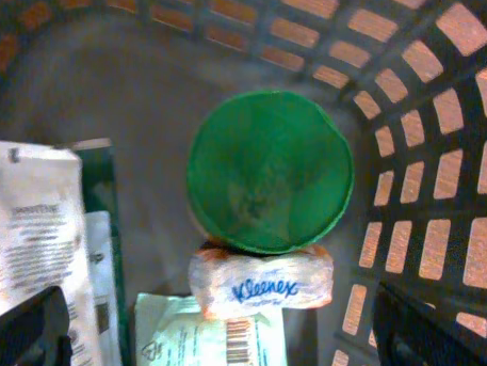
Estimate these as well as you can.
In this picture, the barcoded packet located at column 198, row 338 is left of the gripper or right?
Left, that's it.
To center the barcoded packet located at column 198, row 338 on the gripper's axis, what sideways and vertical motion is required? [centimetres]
In the gripper frame, pointing the fingers straight at the barcoded packet located at column 198, row 338 calls for a shift of 1.1 cm left and 8.1 cm down.
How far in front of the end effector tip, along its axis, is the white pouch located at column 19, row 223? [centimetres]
About 6.4 cm along the axis.
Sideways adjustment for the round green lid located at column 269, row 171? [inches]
Estimate: 0.8 in right.
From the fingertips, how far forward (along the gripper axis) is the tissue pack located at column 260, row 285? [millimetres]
30 mm ahead.
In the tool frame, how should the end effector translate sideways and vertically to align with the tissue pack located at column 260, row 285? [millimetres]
The alignment correction needed for the tissue pack located at column 260, row 285 in the gripper's own frame is 16 mm right and 22 mm down.
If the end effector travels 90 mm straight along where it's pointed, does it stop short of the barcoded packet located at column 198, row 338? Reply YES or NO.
NO
